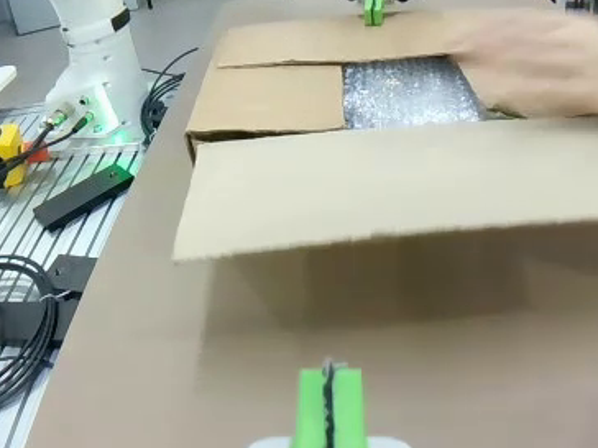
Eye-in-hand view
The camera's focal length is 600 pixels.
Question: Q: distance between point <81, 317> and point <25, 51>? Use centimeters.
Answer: approximately 385.4 cm

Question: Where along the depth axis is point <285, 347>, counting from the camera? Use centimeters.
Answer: approximately 39.7 cm

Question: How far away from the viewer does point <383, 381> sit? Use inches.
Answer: approximately 14.4 in

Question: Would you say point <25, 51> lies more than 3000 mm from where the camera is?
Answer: yes

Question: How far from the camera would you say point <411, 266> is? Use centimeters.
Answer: approximately 44.8 cm

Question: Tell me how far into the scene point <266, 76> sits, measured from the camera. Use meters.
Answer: approximately 0.502 m

